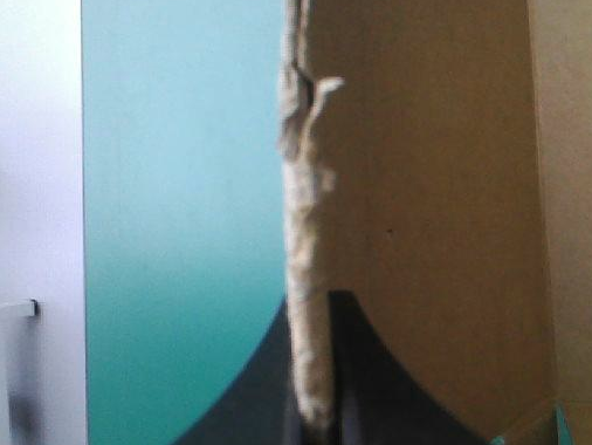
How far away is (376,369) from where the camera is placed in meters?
0.09

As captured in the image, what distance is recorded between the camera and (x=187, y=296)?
512 millimetres

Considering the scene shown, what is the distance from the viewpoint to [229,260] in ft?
1.57

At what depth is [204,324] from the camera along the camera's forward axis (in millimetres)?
502

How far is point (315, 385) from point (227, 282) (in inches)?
15.89

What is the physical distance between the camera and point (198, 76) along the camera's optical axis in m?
0.49

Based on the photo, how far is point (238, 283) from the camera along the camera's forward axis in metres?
0.48

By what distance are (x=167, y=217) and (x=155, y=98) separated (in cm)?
10.8

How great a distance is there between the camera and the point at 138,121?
1.760ft

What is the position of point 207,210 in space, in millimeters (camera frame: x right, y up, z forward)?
(-75, 11, 493)

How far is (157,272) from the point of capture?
532mm

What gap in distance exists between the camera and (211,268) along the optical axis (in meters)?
0.49

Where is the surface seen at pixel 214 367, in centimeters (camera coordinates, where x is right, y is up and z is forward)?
(-6.8, -12.0, 49.7)

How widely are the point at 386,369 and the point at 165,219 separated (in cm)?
45.5

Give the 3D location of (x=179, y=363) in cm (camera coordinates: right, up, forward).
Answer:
(-10.2, -12.3, 52.2)

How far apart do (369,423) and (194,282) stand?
1.455 feet

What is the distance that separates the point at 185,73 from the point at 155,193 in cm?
11.2
